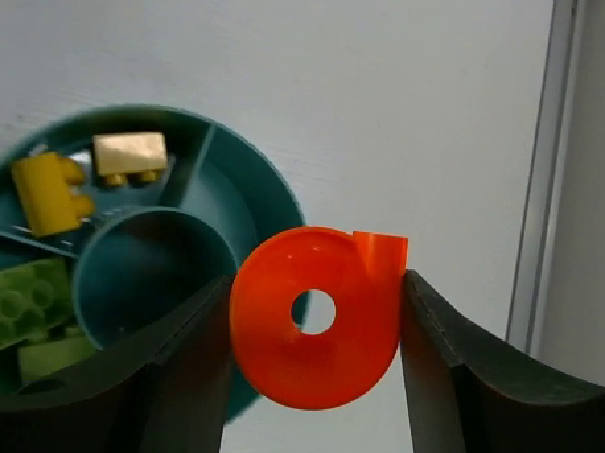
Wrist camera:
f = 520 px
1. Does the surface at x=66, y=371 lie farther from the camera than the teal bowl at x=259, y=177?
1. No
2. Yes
1
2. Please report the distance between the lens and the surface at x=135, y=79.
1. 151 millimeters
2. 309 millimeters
2
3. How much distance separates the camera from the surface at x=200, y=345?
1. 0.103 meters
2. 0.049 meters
1
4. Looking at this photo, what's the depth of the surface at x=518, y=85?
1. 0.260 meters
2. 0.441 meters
2
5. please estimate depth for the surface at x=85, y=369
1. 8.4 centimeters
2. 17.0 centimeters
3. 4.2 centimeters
1
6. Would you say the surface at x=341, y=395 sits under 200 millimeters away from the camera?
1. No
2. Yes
2
